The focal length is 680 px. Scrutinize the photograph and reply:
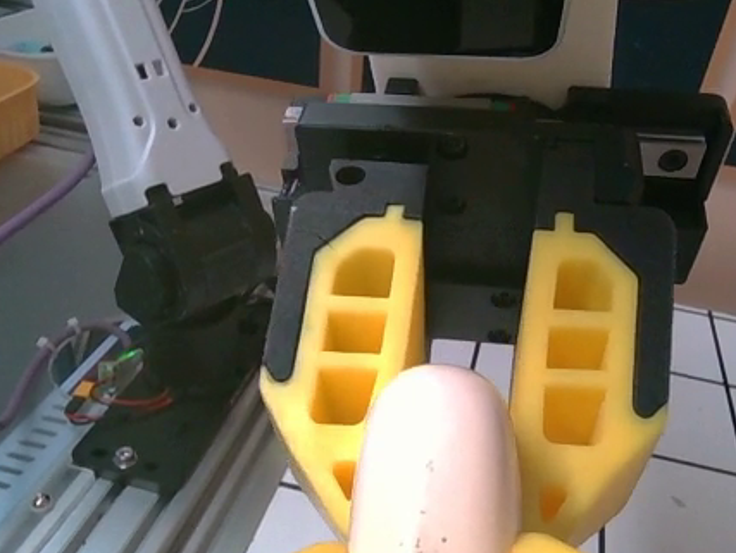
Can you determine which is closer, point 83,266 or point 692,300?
point 83,266

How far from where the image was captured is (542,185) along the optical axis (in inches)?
5.62

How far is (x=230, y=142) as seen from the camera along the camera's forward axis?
747 mm

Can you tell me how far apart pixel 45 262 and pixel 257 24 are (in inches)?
11.59

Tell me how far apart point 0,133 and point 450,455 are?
0.801 m

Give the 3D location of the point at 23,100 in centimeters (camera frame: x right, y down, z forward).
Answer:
(-37.6, -19.1, 78.2)

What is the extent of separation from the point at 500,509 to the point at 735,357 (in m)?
0.555

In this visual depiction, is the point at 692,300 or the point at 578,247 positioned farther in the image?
the point at 692,300

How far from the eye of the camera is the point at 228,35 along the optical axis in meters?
0.687

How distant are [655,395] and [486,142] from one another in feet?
0.209

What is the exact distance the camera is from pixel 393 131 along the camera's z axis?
0.493 ft

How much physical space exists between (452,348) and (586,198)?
407 millimetres

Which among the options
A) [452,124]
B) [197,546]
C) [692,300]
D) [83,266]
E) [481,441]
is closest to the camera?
[481,441]

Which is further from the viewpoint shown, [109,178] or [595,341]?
[109,178]

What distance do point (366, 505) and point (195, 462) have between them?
1.188 ft

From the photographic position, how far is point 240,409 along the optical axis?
18.30 inches

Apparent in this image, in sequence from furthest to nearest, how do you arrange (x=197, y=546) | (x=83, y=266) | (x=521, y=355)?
(x=83, y=266)
(x=197, y=546)
(x=521, y=355)

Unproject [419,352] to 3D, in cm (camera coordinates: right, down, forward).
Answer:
(1.1, 1.5, 13.7)

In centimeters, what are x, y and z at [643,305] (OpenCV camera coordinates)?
(5.1, 0.5, 12.2)

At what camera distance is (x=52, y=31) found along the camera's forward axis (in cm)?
37.4

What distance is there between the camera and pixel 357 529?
85mm

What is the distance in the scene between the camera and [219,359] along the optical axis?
0.449 m

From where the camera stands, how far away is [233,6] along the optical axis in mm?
672
